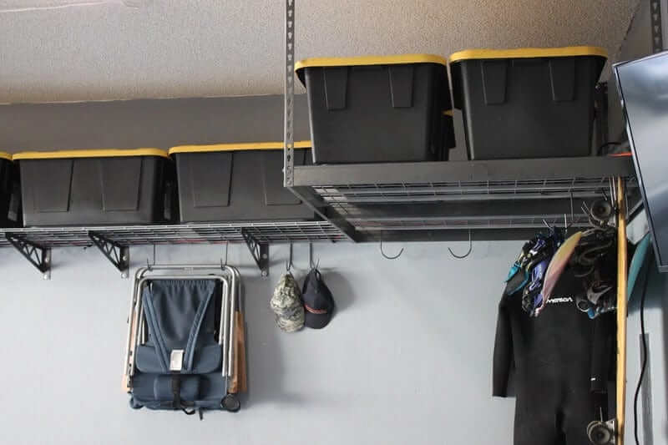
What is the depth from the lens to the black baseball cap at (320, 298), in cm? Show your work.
Edges: (314, 267), (321, 328)
Real size across the view ≈ 26.8 cm
Size in the image = √((321 - 314)² + (328 - 267)²) = 61 px
Focal length ≈ 780 px
Depth = focal length × real size / size in the image = 780 × 26.8 / 61 = 342.7 cm
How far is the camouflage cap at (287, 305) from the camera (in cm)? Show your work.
Edges: (283, 274), (294, 332)
Real size across the view ≈ 25.8 cm
Size in the image = √((294 - 283)² + (332 - 274)²) = 59 px
Depth = focal length × real size / size in the image = 780 × 25.8 / 59 = 341.1 cm
